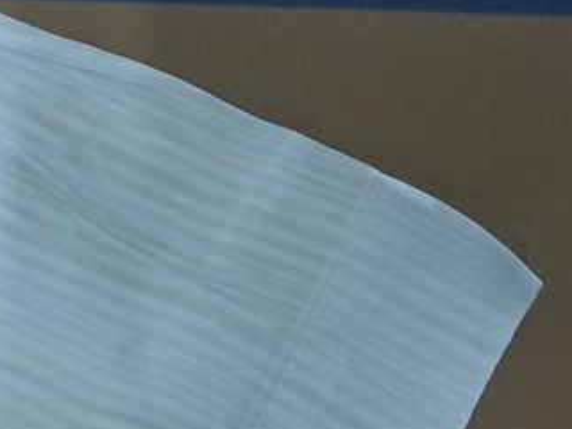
pixel <394, 328> depth value (metres) = 0.221
measured depth of pixel <478, 424> (metres) = 0.225
viewer distance to pixel <227, 261> (metres) = 0.221
pixel <404, 372> z distance from camera (metres) = 0.222
